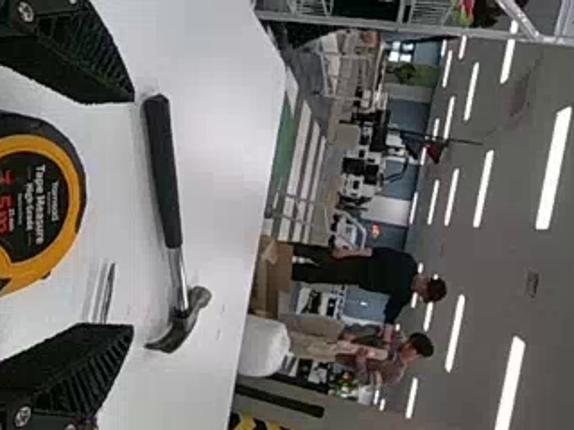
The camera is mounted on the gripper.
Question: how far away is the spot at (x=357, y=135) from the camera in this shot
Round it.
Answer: Around 6.8 meters.

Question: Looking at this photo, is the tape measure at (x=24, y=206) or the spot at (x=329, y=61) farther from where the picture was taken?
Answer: The spot at (x=329, y=61).

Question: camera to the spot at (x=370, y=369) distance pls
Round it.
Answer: Around 3.4 meters.

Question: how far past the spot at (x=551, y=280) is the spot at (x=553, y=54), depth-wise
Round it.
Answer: Around 1.0 meters.

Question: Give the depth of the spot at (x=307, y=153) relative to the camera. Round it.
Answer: Around 5.2 meters.

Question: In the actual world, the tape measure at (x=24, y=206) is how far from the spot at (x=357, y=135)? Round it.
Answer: Around 6.9 meters.

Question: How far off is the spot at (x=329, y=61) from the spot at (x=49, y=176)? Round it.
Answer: Around 5.6 meters.

